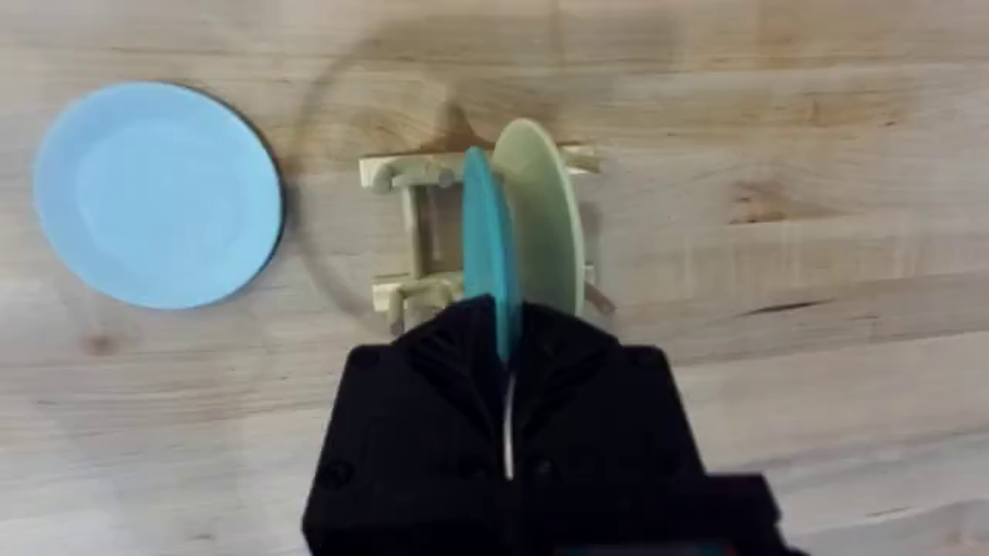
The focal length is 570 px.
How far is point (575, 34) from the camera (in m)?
0.309
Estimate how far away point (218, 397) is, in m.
0.321
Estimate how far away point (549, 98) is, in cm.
31.4
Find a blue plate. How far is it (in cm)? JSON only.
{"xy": [159, 193], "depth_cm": 28.7}
